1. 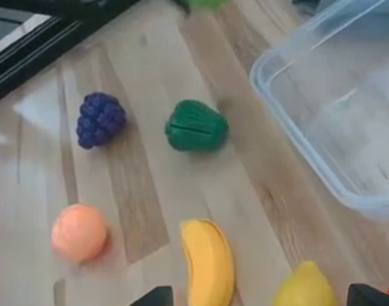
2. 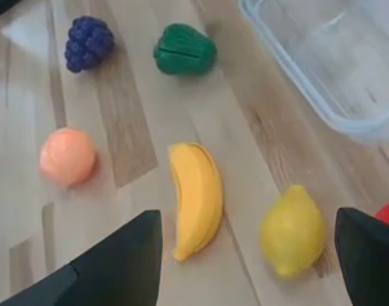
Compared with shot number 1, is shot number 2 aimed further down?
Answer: yes
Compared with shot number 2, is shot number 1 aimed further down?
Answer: no
